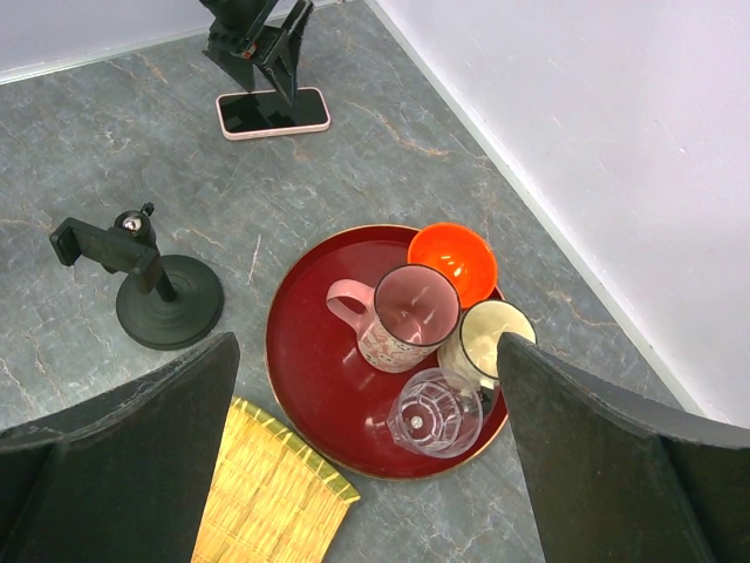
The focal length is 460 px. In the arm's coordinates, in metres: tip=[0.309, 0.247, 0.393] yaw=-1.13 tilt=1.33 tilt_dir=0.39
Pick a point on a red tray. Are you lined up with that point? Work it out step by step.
Red tray: pixel (336, 399)
Spot straight below the gripper: (298, 455)
Gap right in the picture ≈ 0.040 m
Gap up in the picture ≈ 0.062 m
Picture right, in the arm's axes = (cos(yaw), sin(yaw)) = (cos(-1.13), sin(-1.13)) = (0.427, -0.904)
Picture up, in the arm's axes = (-sin(yaw), cos(yaw)) = (0.904, 0.427)
Move = gap right * picture right + gap up * picture up = 0.040 * (0.427, -0.904) + 0.062 * (0.904, 0.427) = (0.073, -0.010) m
New position = tip + move = (0.309, 0.247) + (0.073, -0.010) = (0.382, 0.237) m
Distance to move = sqrt(0.073^2 + (-0.010)^2) = 0.074 m
Lined up (within 0.02 m)? 0.074 >= 0.02, so no
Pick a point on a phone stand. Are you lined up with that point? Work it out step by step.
Phone stand: pixel (170, 317)
Spot straight below the gripper: (298, 455)
Gap right in the picture ≈ -0.147 m
Gap up in the picture ≈ 0.141 m
Picture right, in the arm's axes = (cos(yaw), sin(yaw)) = (cos(-1.13), sin(-1.13)) = (0.427, -0.904)
Picture up, in the arm's axes = (-sin(yaw), cos(yaw)) = (0.904, 0.427)
Move = gap right * picture right + gap up * picture up = -0.147 * (0.427, -0.904) + 0.141 * (0.904, 0.427) = (0.065, 0.193) m
New position = tip + move = (0.309, 0.247) + (0.065, 0.193) = (0.374, 0.440) m
Distance to move = sqrt(0.065^2 + 0.193^2) = 0.204 m
Lined up (within 0.02 m)? 0.204 >= 0.02, so no
